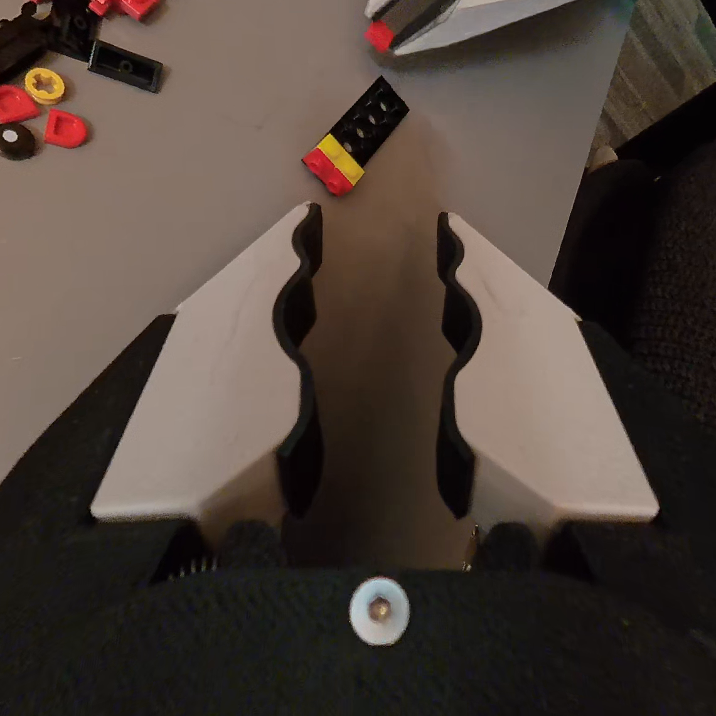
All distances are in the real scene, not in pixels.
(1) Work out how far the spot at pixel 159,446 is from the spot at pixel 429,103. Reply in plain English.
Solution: It comes to 16.1 cm.
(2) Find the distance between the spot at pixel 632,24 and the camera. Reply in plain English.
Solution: Estimated at 170.8 cm.
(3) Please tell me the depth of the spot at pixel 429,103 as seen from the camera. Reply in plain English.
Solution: Somewhere near 18.0 cm.
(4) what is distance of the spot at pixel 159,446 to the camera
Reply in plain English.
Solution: 7.6 cm, roughly.
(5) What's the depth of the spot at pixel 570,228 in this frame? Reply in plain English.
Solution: Its depth is about 24.4 cm.
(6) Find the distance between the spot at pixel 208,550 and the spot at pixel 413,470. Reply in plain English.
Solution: 10.5 cm
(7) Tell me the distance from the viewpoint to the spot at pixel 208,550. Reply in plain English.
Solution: The depth is 7.2 cm.
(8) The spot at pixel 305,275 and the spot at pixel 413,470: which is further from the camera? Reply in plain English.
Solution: That's the spot at pixel 413,470.
